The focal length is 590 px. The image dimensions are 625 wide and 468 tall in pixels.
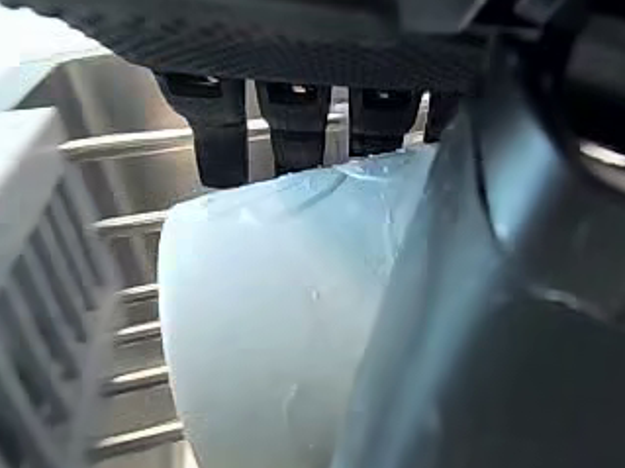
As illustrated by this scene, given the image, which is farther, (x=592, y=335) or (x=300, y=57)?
(x=300, y=57)

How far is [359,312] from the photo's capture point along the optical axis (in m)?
0.098

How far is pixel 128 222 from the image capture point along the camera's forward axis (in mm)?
208

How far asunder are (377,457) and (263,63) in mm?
54

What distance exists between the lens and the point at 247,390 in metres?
0.102

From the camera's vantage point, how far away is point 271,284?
10.3cm

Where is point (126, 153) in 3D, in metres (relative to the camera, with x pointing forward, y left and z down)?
(0.209, 0.062, -0.027)

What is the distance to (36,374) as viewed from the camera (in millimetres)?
157

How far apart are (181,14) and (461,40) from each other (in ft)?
0.098

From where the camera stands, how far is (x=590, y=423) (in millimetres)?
56

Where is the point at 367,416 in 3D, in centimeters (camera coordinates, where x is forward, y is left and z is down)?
(7.2, -0.7, 2.2)

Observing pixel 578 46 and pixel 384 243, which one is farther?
pixel 384 243

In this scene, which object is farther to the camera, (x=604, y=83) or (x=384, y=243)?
(x=384, y=243)

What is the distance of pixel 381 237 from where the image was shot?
0.328ft

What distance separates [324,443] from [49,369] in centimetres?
9.3

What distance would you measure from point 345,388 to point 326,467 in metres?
0.014

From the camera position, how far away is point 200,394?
0.103 metres
